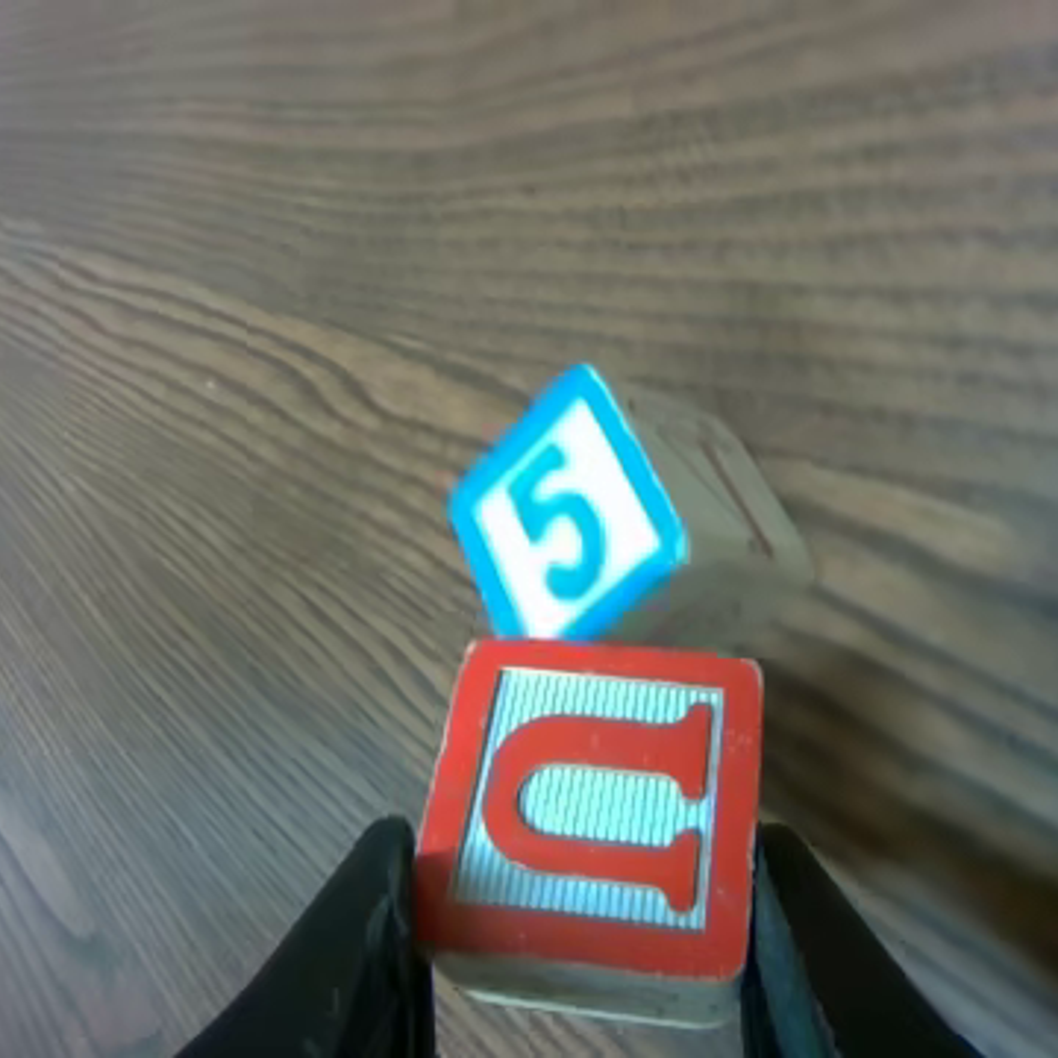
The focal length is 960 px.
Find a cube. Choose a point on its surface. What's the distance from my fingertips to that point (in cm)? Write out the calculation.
Where the fingertips would meet: pixel (612, 873), depth ≈ 9.5 cm
Cube: pixel (595, 797), depth ≈ 8.8 cm
Ahead = object depth - fingertip depth = 8.8 - 9.5 = -0.7 cm
Right of the fingertips ≈ -0.2 cm
Down from the fingertips ≈ -1.0 cm
Total distance = √(ahead² + right² + down²) = √((-0.7)² + (-0.2)² + (-1.0)²) = 1.2 cm
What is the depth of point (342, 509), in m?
0.20
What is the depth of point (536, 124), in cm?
17.7
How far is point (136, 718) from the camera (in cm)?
24.2
